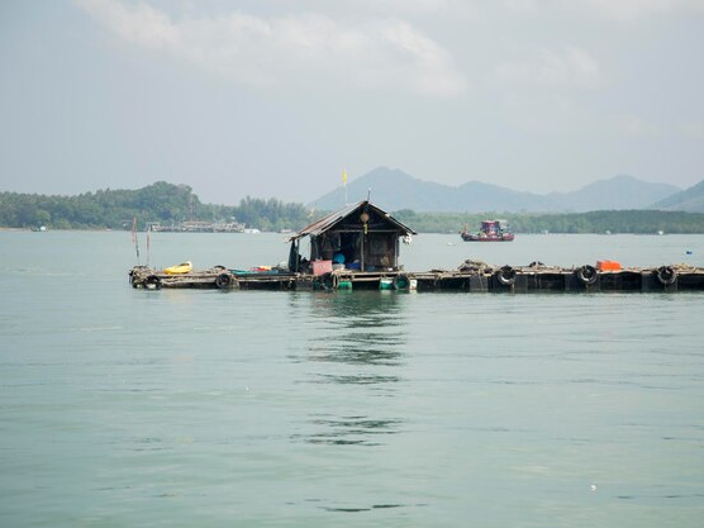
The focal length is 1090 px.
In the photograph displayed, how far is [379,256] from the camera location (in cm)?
5924

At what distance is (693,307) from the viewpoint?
51.2 metres

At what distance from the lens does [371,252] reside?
59.1 m

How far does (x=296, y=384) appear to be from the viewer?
28335mm

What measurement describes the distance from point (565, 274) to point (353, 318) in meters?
17.8

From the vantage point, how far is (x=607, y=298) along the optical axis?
55511 millimetres

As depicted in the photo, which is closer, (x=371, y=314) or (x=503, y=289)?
(x=371, y=314)

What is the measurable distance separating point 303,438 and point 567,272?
39.0 m

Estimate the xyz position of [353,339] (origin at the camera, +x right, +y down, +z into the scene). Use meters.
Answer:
(0.07, 2.62, 37.50)

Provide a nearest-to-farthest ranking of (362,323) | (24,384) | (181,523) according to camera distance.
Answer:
(181,523) → (24,384) → (362,323)

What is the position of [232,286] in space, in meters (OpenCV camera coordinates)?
(-6.52, 1.24, 59.38)

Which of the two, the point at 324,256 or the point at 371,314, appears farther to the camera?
the point at 324,256

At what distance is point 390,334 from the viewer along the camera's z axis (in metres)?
39.4

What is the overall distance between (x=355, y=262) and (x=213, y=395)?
106 ft

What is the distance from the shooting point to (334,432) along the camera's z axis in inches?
883

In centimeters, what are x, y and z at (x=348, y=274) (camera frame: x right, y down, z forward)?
(-17, 53, 5695)

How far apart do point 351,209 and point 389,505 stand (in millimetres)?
41861

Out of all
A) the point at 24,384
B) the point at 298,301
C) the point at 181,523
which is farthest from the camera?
the point at 298,301

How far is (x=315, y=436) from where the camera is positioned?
22106 mm

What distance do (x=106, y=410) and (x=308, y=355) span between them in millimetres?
10227

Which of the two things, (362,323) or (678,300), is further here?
(678,300)

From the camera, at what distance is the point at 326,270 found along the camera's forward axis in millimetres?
57931

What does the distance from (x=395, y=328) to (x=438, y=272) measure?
18234mm
